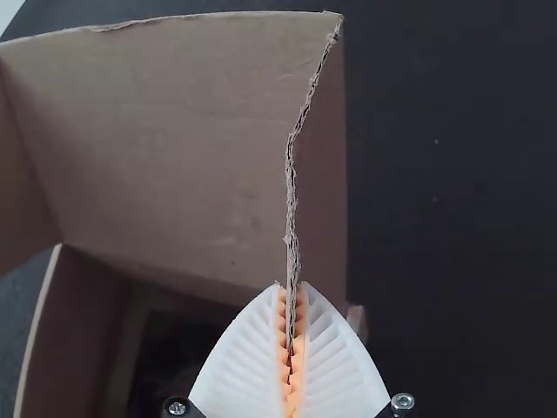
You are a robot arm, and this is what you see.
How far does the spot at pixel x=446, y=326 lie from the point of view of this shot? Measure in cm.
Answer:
Approximately 27.6 centimeters.
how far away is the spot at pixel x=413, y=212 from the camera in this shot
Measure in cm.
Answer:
It's 31.1 centimeters away.
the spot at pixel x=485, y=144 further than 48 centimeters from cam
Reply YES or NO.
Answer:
NO.
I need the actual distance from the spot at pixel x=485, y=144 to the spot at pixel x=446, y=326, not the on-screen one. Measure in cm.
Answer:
My estimate is 13.7 centimeters.
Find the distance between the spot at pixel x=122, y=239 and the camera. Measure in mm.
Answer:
It's 237 millimeters away.
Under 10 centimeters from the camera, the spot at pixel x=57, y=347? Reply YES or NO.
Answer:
NO.
